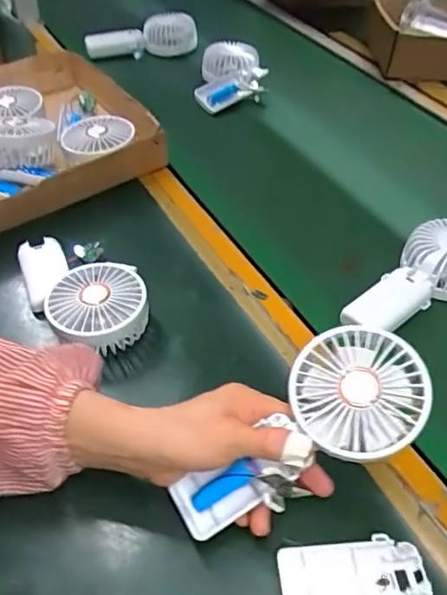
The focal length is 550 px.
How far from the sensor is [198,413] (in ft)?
1.14

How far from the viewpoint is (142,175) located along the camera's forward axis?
2.238ft

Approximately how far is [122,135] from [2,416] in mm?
418

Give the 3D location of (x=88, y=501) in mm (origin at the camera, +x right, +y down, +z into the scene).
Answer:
(-99, 150, 398)

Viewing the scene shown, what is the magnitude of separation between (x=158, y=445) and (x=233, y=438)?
47 millimetres

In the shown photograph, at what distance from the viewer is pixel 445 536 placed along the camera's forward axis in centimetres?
37.3

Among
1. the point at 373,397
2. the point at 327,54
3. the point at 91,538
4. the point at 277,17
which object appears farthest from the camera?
the point at 277,17

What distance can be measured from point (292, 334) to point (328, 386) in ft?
0.52

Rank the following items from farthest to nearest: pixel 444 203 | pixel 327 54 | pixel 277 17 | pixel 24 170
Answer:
1. pixel 277 17
2. pixel 327 54
3. pixel 444 203
4. pixel 24 170

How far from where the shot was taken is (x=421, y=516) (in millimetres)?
382

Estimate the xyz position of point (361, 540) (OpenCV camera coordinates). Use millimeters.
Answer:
(94, 166, 364)

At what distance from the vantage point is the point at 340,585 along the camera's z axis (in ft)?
1.13

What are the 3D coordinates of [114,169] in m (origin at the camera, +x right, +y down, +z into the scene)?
(-0.125, -0.146, 0.645)

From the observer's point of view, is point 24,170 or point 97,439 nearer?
point 97,439

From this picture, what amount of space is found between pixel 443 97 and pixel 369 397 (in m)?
0.68

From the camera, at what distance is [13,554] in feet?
1.22

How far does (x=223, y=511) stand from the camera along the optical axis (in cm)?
36.1

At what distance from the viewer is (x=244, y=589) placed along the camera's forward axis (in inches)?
13.89

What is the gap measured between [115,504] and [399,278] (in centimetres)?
33.3

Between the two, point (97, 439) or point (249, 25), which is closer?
point (97, 439)

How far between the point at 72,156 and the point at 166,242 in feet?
0.62

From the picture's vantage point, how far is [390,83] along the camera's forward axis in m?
0.93
